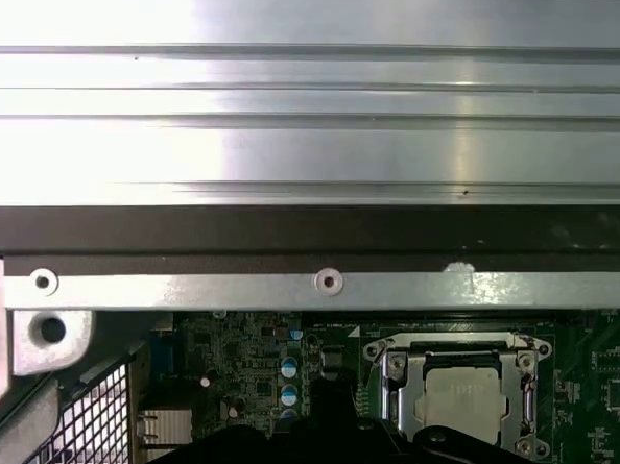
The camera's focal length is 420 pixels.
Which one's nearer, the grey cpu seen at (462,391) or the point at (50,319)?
The point at (50,319)
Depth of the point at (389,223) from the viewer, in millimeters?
72 mm
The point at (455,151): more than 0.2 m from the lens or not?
Yep
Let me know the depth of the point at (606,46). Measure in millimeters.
246 mm
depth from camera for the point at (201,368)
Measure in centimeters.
22.4 cm
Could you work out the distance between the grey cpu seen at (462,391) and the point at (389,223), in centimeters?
18.3 cm
